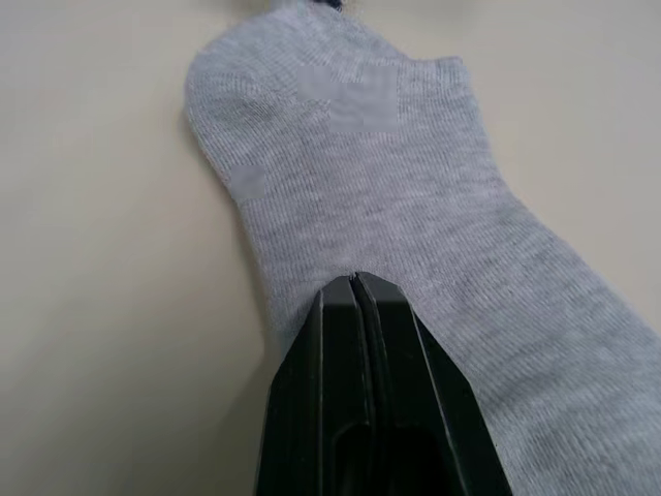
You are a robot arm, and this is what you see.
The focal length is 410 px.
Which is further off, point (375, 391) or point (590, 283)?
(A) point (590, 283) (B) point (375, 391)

A

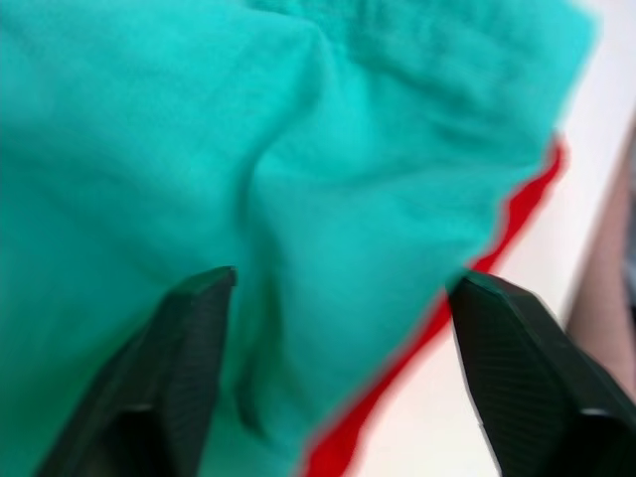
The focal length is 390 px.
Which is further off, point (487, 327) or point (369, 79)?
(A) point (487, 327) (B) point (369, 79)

B

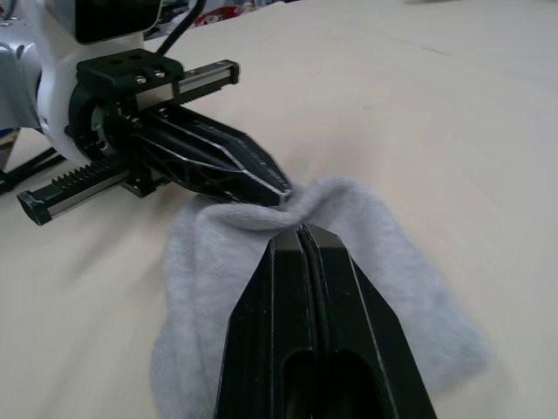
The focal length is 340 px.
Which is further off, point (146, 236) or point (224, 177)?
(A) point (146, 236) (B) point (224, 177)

A

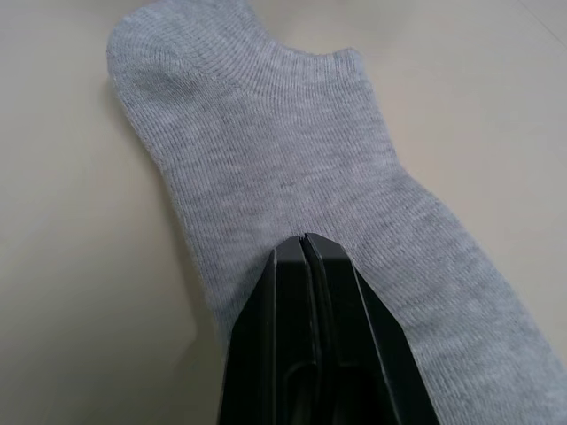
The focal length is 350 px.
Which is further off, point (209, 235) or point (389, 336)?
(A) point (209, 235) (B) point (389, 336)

A

